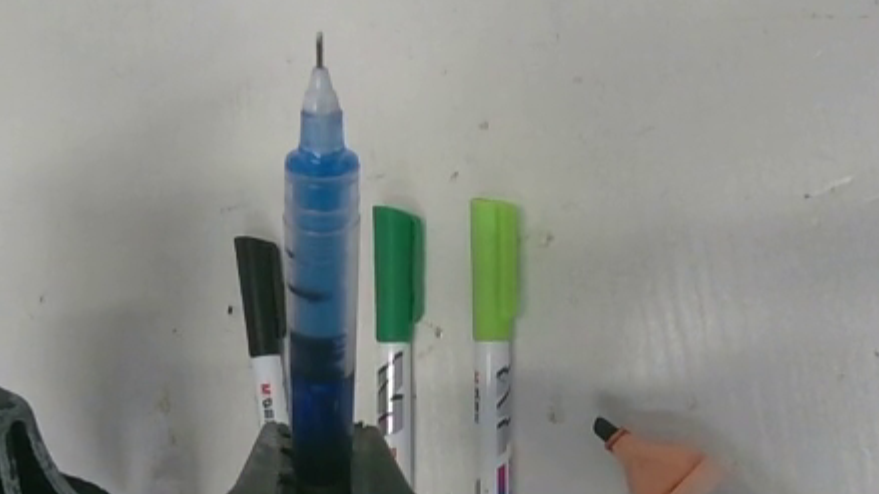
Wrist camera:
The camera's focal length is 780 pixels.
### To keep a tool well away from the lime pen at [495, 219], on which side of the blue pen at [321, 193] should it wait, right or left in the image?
left

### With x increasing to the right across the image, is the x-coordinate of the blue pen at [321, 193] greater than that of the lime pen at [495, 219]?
no

